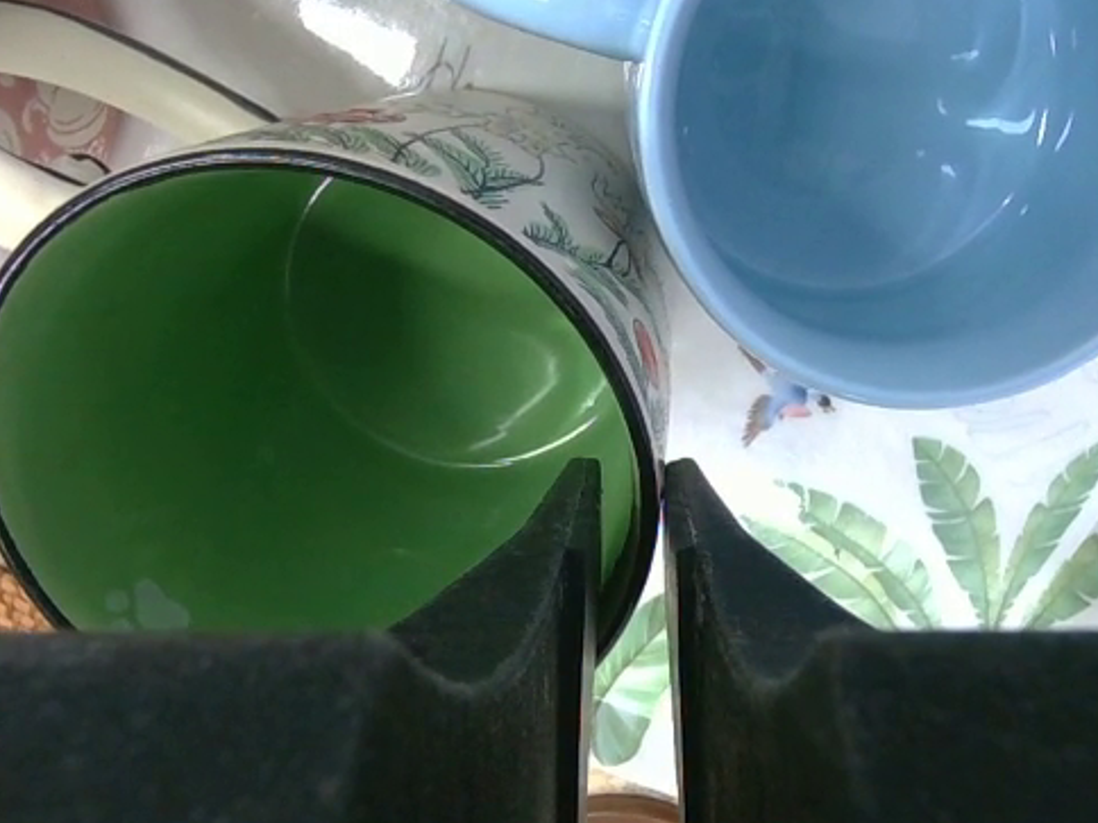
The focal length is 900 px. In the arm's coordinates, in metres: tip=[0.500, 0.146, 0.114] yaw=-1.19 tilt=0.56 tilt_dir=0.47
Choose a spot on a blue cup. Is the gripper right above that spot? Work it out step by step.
Blue cup: at (949, 55)
Where the gripper would land: (632, 473)
Gap right in the picture ~ 0.067 m
Gap up in the picture ~ 0.067 m
Picture right, in the arm's axes = (cos(yaw), sin(yaw)) = (cos(-1.19), sin(-1.19)) = (0.372, -0.928)
Picture up, in the arm's axes = (-sin(yaw), cos(yaw)) = (0.928, 0.372)
Move = gap right * picture right + gap up * picture up = 0.067 * (0.372, -0.928) + 0.067 * (0.928, 0.372) = (0.087, -0.037) m
Target = tip + move = (0.500, 0.146) + (0.087, -0.037) = (0.587, 0.109) m
Length of the move = sqrt(0.087**2 + (-0.037)**2) = 0.095 m
Lined up (within 0.02 m)? 0.095 >= 0.02, so no
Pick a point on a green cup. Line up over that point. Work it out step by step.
Green cup: at (289, 368)
Where the gripper would land: (632, 473)
Gap right in the picture ~ -0.085 m
Gap up in the picture ~ -0.002 m
Picture right, in the arm's axes = (cos(yaw), sin(yaw)) = (cos(-1.19), sin(-1.19)) = (0.372, -0.928)
Picture up, in the arm's axes = (-sin(yaw), cos(yaw)) = (0.928, 0.372)
Move = gap right * picture right + gap up * picture up = -0.085 * (0.372, -0.928) + (-0.002) * (0.928, 0.372) = (-0.033, 0.078) m
Target = tip + move = (0.500, 0.146) + (-0.033, 0.078) = (0.467, 0.224) m
Length of the move = sqrt((-0.033)**2 + 0.078**2) = 0.085 m
Already lined up (within 0.02 m)? 0.085 >= 0.02, so no
